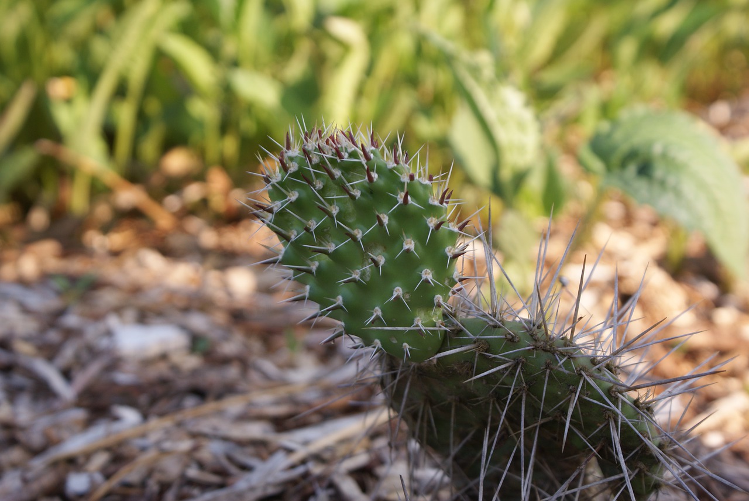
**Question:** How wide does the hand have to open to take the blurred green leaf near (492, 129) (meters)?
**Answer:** 0.040 metres

